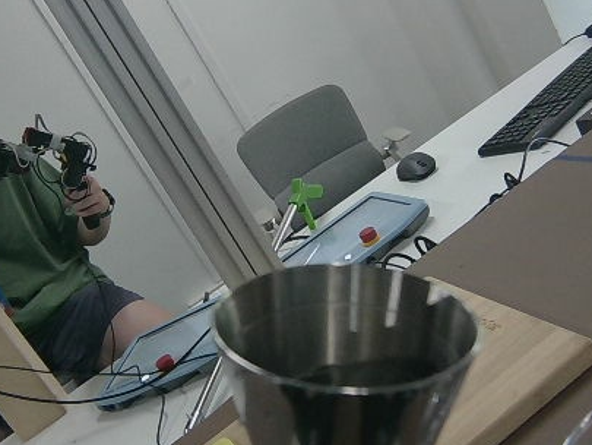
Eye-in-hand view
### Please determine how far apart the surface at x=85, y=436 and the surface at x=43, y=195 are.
They're about 72 centimetres apart.

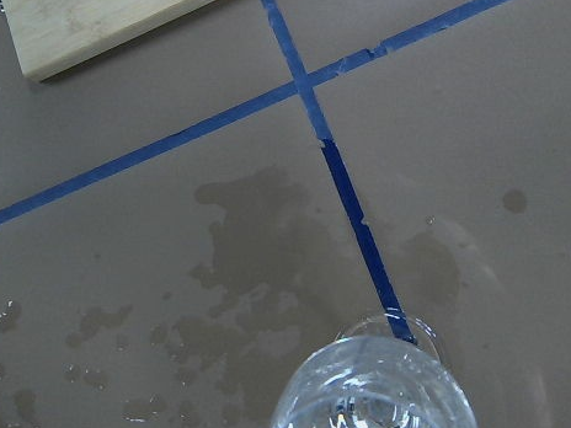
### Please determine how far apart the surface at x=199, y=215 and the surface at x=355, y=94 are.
They're about 14 centimetres apart.

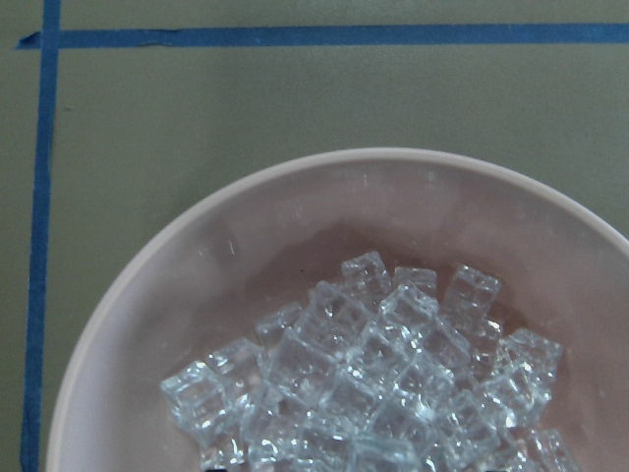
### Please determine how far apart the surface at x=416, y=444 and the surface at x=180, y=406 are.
They're about 10 centimetres apart.

